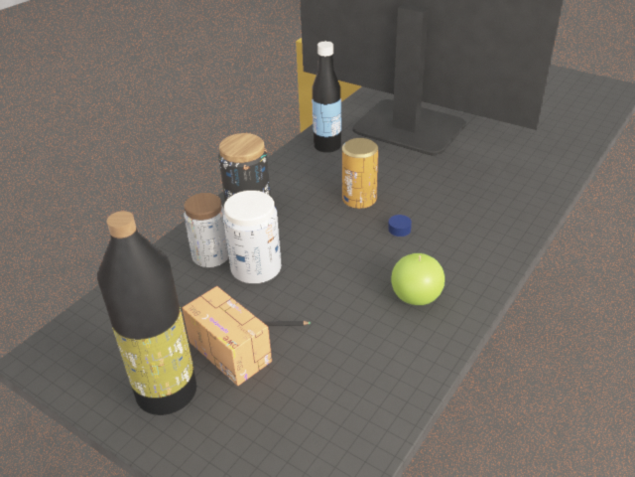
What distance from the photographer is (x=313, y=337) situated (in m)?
1.041

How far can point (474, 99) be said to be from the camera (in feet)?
4.568

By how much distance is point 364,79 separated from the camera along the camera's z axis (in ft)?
4.956

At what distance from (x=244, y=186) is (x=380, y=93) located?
583 millimetres

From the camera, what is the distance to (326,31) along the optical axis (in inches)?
58.80

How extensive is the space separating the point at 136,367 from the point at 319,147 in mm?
722

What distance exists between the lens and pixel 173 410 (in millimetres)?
936

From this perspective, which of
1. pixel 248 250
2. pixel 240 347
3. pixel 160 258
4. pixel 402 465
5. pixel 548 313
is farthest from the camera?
pixel 548 313

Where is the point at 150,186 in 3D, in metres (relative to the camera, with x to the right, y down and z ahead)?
(-0.635, -0.198, 2.553)

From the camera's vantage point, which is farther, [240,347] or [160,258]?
[240,347]

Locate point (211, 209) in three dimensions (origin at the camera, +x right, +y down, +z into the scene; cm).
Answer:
(-17.4, -4.8, 110.5)

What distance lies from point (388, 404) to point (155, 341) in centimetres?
33.4

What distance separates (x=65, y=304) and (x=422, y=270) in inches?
55.07

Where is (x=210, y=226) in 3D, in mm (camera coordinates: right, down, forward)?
(-177, -21, 1112)

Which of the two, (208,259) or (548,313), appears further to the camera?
(548,313)

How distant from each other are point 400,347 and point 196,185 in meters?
1.677

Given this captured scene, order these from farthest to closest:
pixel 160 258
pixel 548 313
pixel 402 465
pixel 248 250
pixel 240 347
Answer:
pixel 548 313, pixel 248 250, pixel 240 347, pixel 402 465, pixel 160 258

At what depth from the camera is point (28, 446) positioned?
1.680 metres

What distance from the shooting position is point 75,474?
1.616m

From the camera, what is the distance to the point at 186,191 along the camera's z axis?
2.521 m

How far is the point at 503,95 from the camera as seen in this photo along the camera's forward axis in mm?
1353

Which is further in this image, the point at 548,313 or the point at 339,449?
the point at 548,313

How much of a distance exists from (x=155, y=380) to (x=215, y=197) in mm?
355
